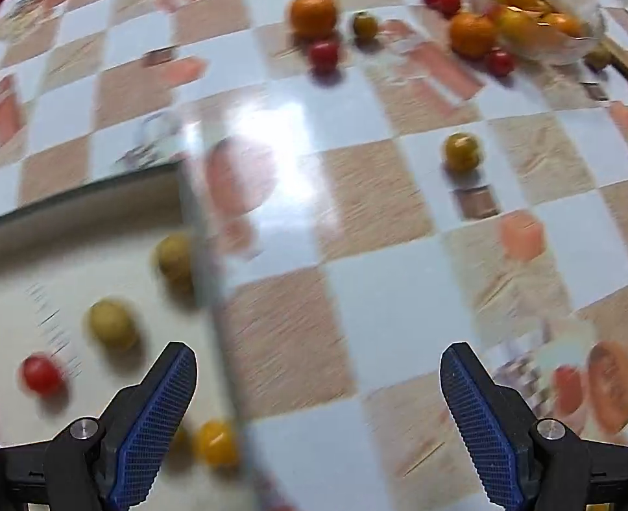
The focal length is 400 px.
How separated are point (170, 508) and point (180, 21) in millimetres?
342

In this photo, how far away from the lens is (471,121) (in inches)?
9.19

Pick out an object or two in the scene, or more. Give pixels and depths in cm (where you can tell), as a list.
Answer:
- glass bowl [533,24]
- yellow fruit [462,150]: 20.5 cm
- red tomato [324,55]: 23.5 cm

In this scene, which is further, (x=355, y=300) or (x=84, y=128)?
(x=84, y=128)

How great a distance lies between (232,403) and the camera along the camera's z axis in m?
0.17

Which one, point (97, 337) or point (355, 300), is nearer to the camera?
point (97, 337)

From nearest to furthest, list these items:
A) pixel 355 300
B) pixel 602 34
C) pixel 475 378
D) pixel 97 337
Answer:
pixel 475 378, pixel 97 337, pixel 355 300, pixel 602 34

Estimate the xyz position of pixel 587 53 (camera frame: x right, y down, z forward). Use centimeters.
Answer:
(23.5, -17.1, 25.2)

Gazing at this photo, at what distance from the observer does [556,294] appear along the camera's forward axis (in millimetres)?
191

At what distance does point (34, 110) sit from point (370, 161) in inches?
10.53

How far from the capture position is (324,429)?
0.562 feet

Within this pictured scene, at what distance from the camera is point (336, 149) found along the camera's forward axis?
0.740ft

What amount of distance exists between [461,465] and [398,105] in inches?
8.28

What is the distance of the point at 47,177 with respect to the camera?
225 mm

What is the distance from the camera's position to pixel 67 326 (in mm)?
183

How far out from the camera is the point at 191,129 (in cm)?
23.4

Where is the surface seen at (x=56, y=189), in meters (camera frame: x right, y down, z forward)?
(-0.170, -0.042, 0.222)

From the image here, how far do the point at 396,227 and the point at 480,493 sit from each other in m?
0.14
